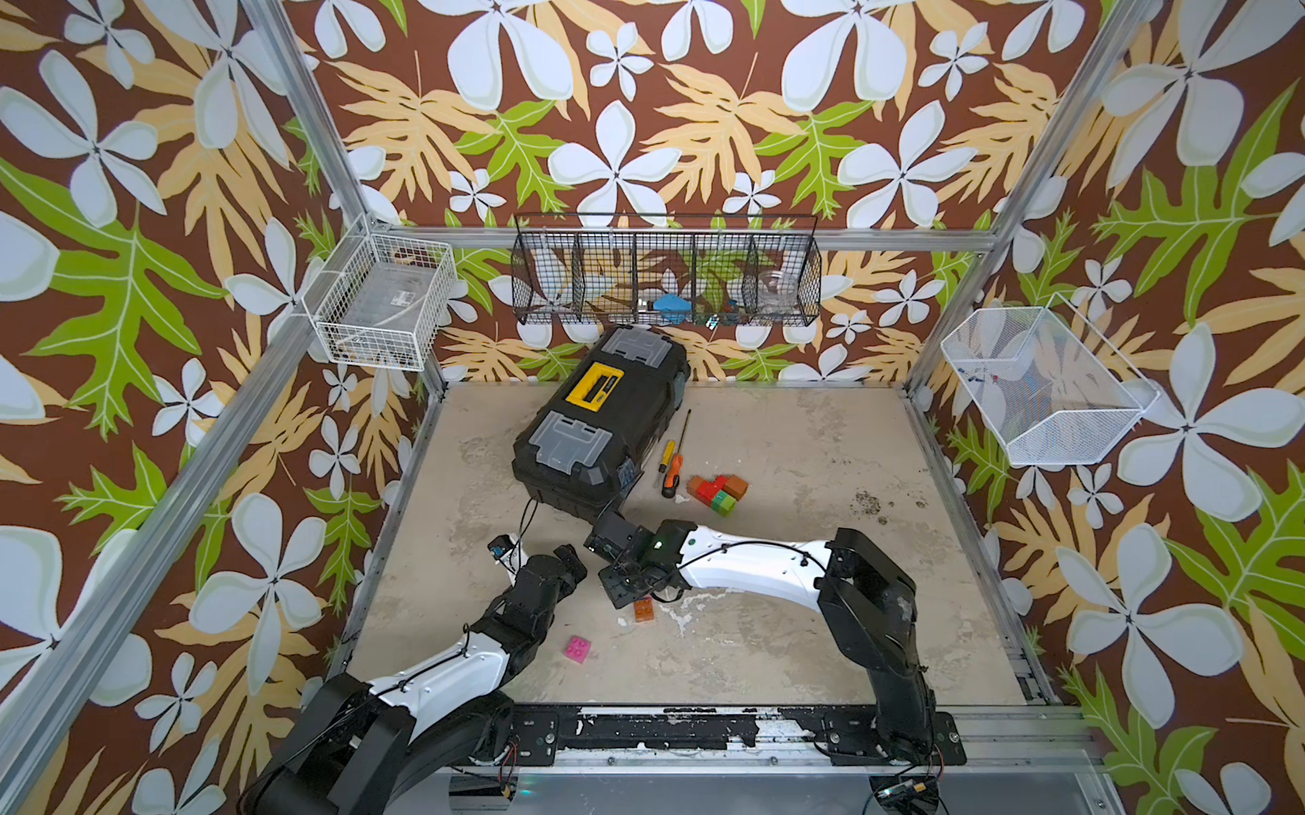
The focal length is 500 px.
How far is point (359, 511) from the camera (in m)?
0.946
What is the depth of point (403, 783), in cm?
50.1
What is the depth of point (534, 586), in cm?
67.2
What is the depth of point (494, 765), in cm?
73.1
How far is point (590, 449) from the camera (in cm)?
87.6
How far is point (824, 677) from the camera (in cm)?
81.8
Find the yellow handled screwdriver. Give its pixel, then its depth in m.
(669, 449), 1.092 m
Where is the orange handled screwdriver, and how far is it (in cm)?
(674, 468), 105.6 cm
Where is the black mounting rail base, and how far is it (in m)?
(843, 738), 0.753 m
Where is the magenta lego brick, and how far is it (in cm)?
(577, 648), 82.5 cm
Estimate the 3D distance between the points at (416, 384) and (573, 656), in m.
0.746
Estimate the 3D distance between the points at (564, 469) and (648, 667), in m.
0.359
